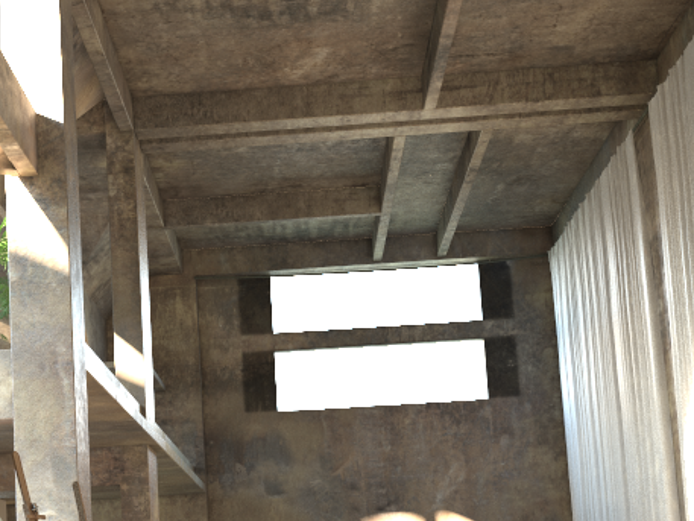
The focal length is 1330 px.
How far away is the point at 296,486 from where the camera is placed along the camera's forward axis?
95.9 ft

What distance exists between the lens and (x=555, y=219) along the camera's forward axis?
30027 millimetres

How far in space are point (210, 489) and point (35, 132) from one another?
670 inches

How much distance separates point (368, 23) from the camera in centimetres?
1949

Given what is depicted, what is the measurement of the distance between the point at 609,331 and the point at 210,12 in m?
9.80

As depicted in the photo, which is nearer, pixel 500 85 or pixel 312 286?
pixel 500 85

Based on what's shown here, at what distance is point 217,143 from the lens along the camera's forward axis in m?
22.1

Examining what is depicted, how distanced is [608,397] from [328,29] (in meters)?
9.27

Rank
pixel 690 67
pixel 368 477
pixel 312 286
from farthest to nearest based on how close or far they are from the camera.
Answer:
pixel 312 286, pixel 368 477, pixel 690 67

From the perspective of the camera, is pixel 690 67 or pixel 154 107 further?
pixel 154 107

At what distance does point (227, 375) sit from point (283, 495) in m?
2.98

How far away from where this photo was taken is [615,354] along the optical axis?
2423cm

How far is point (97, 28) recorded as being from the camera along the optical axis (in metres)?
17.9

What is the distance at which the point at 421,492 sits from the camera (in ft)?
96.0

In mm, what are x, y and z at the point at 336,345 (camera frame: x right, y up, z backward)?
(-243, -1914, -30047)

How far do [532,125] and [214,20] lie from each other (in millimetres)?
6065

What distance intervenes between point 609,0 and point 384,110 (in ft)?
12.4

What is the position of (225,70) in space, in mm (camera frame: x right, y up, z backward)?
(-1854, 2831, -20646)

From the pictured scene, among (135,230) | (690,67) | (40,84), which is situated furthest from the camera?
(135,230)

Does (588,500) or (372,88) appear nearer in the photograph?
(372,88)

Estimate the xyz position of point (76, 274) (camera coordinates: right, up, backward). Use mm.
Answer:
(-2743, -134, -13489)

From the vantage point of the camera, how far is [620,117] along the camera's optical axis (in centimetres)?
2245

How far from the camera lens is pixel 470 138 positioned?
24.0m
